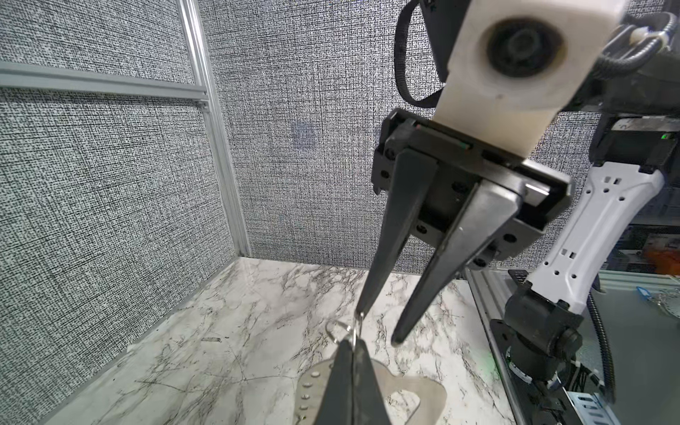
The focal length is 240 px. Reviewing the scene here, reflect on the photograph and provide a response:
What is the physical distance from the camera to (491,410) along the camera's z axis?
360 mm

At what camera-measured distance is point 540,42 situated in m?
0.07

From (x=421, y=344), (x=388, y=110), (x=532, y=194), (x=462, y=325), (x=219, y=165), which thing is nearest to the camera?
(x=532, y=194)

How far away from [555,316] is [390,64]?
549 mm

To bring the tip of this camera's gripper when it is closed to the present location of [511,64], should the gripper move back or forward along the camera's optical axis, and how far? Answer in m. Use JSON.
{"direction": "back", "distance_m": 0.018}

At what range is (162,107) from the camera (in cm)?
56.2

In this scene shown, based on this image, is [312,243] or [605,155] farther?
[312,243]

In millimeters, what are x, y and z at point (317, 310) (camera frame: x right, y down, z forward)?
(-77, 202, 560)

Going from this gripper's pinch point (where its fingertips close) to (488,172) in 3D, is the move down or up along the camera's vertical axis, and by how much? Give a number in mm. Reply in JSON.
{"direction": "up", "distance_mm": 72}

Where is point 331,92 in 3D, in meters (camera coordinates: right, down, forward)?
(-0.047, -0.302, 0.608)

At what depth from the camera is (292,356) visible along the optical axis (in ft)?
1.49

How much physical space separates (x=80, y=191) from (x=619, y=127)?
86.3 centimetres

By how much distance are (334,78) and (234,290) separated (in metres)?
0.58

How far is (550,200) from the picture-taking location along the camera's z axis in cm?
11.8

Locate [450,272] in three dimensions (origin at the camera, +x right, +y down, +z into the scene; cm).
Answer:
(4.4, 2.2, 10.4)

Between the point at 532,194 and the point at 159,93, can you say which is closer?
the point at 532,194

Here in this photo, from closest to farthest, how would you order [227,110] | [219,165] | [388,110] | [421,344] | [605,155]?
[605,155], [421,344], [388,110], [227,110], [219,165]

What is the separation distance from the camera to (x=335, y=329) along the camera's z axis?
503mm

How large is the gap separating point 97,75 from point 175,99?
0.573 ft

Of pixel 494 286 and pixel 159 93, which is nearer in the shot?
pixel 159 93

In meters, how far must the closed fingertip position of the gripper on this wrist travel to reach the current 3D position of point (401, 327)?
0.03

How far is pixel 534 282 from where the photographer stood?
1.178 ft

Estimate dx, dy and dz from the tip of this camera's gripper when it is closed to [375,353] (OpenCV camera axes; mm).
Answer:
(49, 189, 359)

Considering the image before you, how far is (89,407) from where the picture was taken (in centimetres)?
38.8

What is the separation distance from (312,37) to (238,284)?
627 millimetres

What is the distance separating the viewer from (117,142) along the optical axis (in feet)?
1.59

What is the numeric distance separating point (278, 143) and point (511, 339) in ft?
2.32
